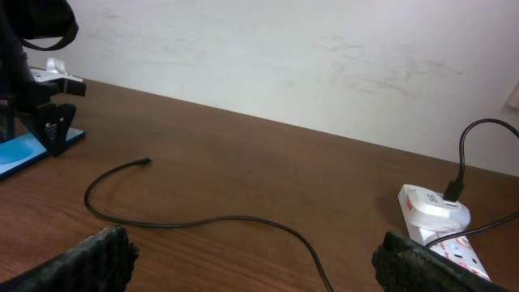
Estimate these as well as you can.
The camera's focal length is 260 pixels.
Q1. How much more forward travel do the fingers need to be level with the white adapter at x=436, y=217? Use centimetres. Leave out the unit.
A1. 18.5

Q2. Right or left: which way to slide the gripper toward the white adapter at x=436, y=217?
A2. right

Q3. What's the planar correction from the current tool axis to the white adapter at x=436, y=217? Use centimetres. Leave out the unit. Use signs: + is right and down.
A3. (22.0, 14.4)

